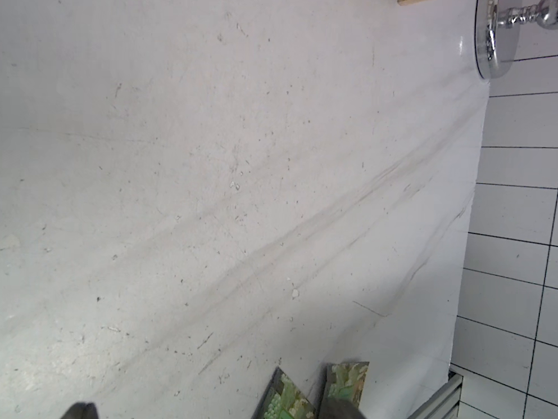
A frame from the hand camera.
- farther from lens, the surface at [400, 153] or the surface at [335, 247]: surface at [400, 153]
- the surface at [506, 145] depth estimate (cm): 71.3
- the surface at [506, 145] to the surface at [400, 153] straight line (cm): 37.9
- farther one between the surface at [418, 15] and the surface at [203, 351]: surface at [418, 15]
- range to the surface at [308, 14] (cm): 26.6
- the surface at [248, 100] distance from lens (cm): 22.8
- dist the surface at [335, 247] to the surface at [308, 14] (cm): 17.2
